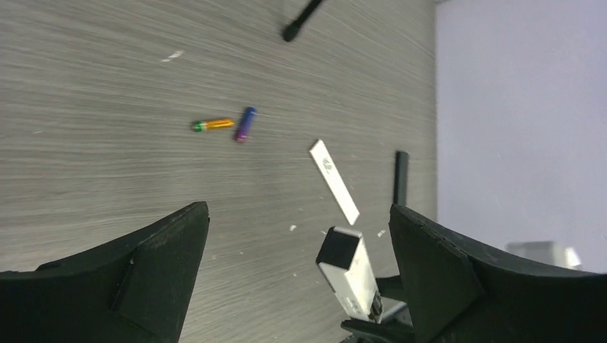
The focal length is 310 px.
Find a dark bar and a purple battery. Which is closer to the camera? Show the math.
Dark bar: at (401, 171), depth ≈ 61.5 cm
Purple battery: at (247, 118), depth ≈ 34.6 cm
Comparison: 34.6 < 61.5
Answer: purple battery
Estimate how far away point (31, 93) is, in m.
0.218
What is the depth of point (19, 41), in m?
0.214
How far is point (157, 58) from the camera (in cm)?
28.2
